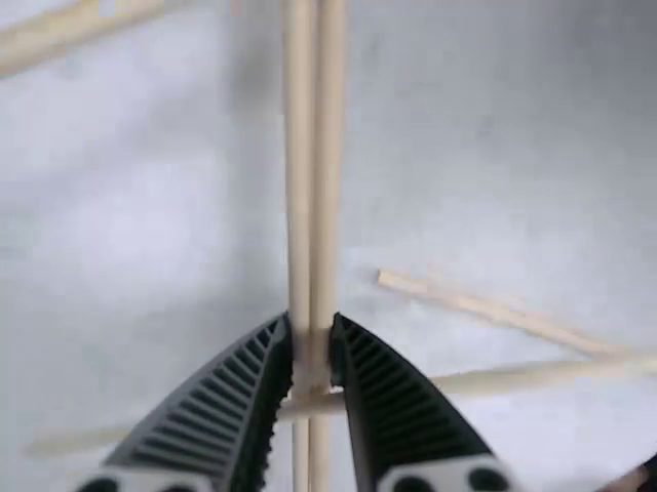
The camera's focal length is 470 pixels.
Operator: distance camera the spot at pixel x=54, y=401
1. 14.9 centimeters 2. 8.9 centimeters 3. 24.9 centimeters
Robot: 1
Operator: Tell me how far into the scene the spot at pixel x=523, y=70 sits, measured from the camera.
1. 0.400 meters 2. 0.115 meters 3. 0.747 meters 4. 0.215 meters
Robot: 2
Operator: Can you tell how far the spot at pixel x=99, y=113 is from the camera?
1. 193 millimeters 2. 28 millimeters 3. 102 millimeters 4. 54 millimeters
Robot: 3
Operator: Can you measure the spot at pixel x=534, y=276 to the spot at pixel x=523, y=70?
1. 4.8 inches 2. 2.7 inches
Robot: 2
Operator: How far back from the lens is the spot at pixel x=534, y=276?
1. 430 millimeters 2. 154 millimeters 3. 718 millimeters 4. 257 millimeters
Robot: 2
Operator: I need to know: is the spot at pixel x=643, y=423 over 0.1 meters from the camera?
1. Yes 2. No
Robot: 1
